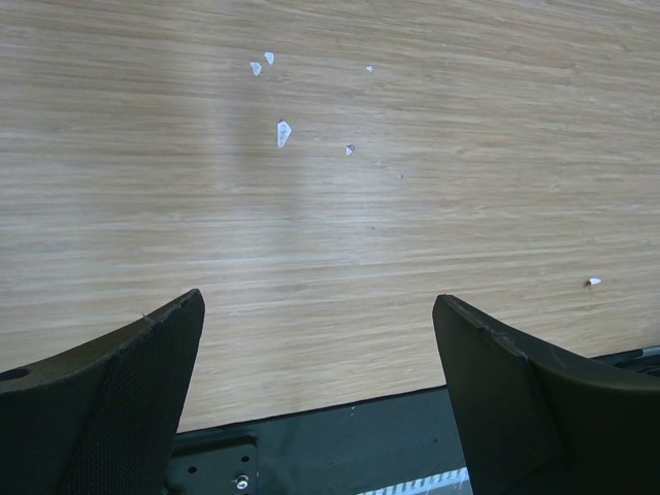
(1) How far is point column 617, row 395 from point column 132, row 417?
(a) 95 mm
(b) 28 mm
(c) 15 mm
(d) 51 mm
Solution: (a) 95 mm
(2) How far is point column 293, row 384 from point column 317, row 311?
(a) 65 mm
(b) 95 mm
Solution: (a) 65 mm
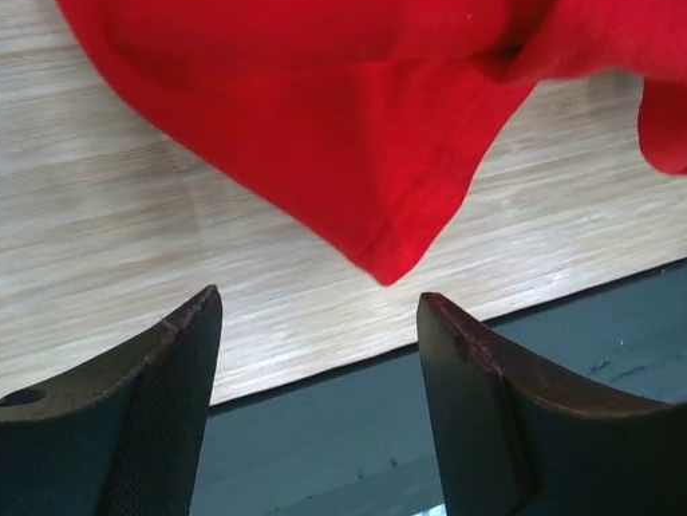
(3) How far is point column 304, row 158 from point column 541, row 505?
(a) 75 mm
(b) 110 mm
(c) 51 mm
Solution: (b) 110 mm
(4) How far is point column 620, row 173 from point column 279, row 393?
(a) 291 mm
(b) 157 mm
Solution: (b) 157 mm
